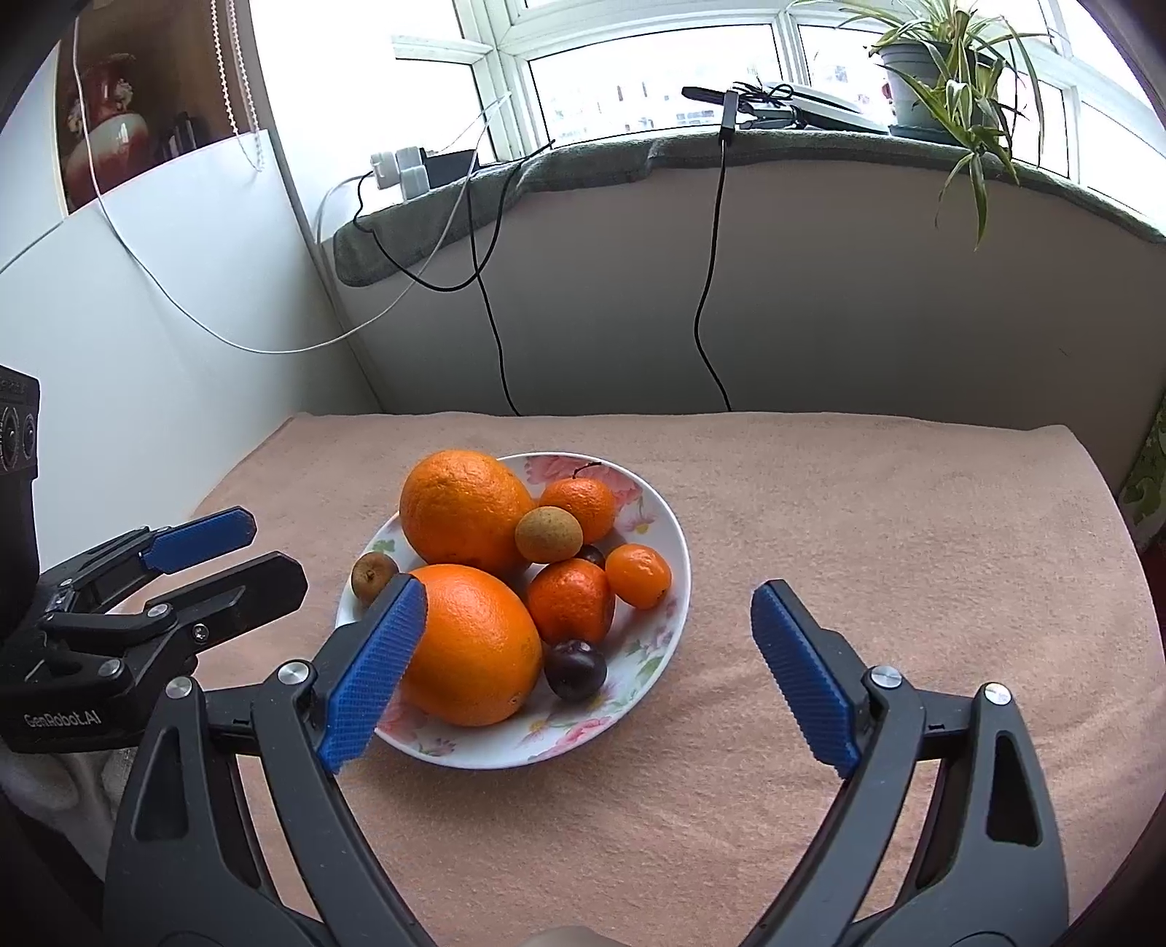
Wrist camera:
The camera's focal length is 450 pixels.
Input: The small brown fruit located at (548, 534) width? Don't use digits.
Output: three centimetres
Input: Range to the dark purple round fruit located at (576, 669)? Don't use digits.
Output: fifteen centimetres
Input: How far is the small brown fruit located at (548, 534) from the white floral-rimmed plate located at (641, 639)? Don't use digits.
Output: six centimetres
